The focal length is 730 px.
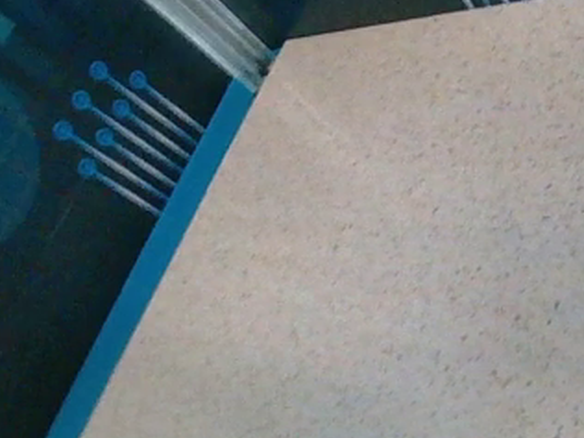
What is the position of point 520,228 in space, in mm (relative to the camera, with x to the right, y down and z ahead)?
(155, 6, 478)

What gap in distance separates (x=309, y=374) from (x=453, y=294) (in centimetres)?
12.9

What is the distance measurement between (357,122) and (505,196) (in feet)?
0.658

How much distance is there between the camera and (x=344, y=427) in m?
0.493

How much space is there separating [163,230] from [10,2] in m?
0.260

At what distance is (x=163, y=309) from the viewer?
720mm

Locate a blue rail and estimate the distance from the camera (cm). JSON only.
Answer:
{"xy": [128, 333], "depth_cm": 75.0}

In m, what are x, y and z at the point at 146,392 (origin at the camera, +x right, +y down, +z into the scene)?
(-0.128, 0.156, 0.669)

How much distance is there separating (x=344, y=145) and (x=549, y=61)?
0.199m

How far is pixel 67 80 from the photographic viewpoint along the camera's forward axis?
76.3cm

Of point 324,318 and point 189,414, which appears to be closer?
point 324,318

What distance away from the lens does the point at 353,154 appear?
25.35 inches

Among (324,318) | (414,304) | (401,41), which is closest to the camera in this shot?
(414,304)

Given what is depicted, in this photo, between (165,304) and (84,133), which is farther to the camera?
(84,133)

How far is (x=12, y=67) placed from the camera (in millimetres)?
728

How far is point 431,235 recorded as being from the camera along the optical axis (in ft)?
1.736

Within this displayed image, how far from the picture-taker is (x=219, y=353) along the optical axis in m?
0.627

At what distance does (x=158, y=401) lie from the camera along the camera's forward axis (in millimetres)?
648
